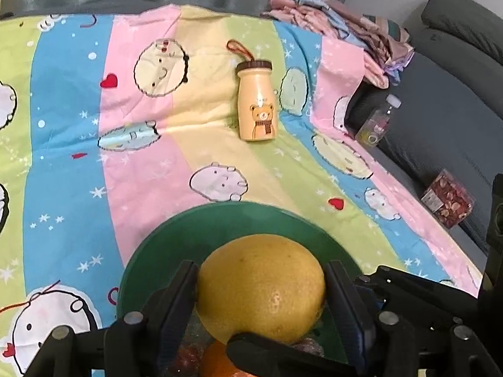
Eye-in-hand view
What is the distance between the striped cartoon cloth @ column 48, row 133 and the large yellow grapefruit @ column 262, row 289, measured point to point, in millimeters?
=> ~404 millimeters
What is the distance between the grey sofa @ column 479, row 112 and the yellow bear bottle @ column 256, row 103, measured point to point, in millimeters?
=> ~685 millimeters
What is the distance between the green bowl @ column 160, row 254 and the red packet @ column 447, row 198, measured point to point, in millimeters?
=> ~615 millimeters
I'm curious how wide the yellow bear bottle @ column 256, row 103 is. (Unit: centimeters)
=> ~6.3 centimeters
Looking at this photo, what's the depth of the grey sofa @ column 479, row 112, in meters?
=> ~0.567 meters
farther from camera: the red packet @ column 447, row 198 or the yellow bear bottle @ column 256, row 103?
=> The red packet
